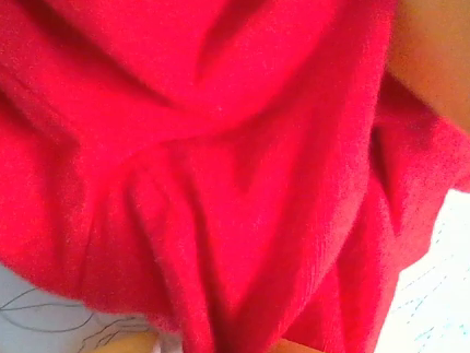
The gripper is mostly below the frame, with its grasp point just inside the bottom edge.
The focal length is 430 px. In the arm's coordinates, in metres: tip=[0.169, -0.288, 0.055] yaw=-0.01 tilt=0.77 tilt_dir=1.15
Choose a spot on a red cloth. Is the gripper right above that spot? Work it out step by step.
Red cloth: pixel (160, 117)
Where the gripper would land: (199, 350)
Offset right in the picture ≈ -0.015 m
Offset up in the picture ≈ 0.046 m
Picture right, in the arm's axes = (cos(yaw), sin(yaw)) = (cos(-0.01), sin(-0.01)) = (1.000, -0.010)
Picture up, in the arm's axes = (-sin(yaw), cos(yaw)) = (0.010, 1.000)
Move = offset right × picture right + offset up × picture up = -0.015 × (1.000, -0.010) + 0.046 × (0.010, 1.000) = (-0.015, 0.046) m
Goal = tip + move = (0.169, -0.288) + (-0.015, 0.046) = (0.154, -0.242) m
Distance to move = √((-0.015)² + 0.046²) = 0.048 m
Lined up (within 0.02 m)? 0.048 ≥ 0.02, so no
